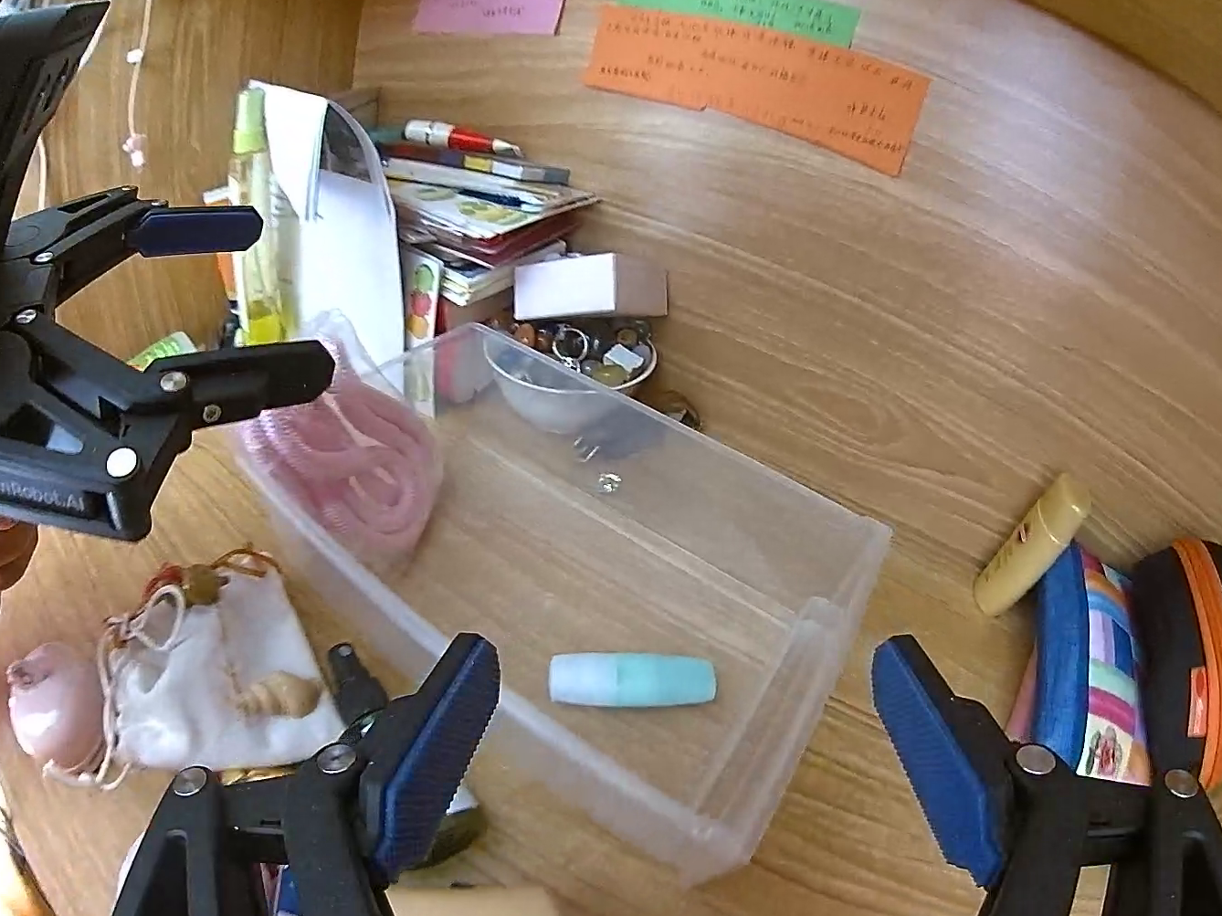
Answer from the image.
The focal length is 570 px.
Say the depth of the teal tube. Give it in mm.
~231 mm
How long do you think the teal tube is? Give it in mm.
~74 mm
how far away is the teal tube located at (633, 680) from the orange note located at (754, 84)
Give it in mm.
~320 mm
